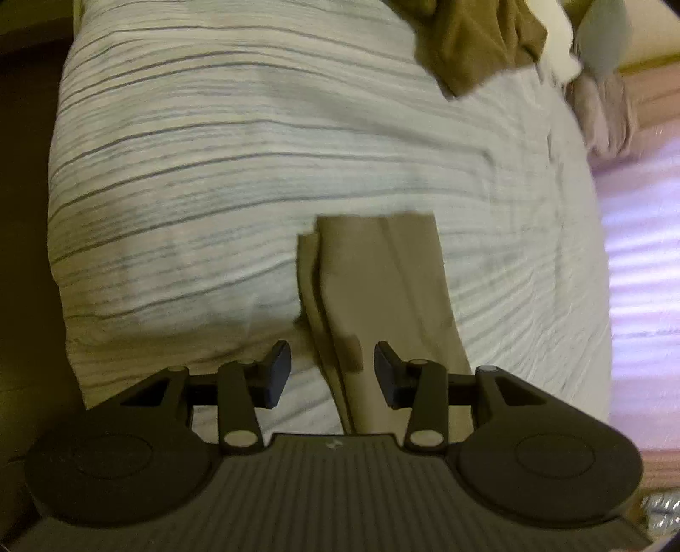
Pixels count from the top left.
So how far away from us is point (75, 220) in this picture (millimeters)? Format: JSON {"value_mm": 103}
So how far away from us is point (88, 248) in this picture (millimeters)? Format: JSON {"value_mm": 108}
So how far away from us is point (431, 315) in this picture (millimeters)? Format: JSON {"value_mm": 220}
So how far away from us is point (295, 307) in this picture (millimeters)? Format: JSON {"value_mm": 162}
So how far away from us is point (383, 286) in this picture (millimeters)? Format: JSON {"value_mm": 194}
So how far away from us is point (230, 287) in this picture (millimeters)? Format: JSON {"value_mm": 141}
What depth would a depth sensor at the camera report for point (415, 298) (millimeters)? Format: JSON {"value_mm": 211}
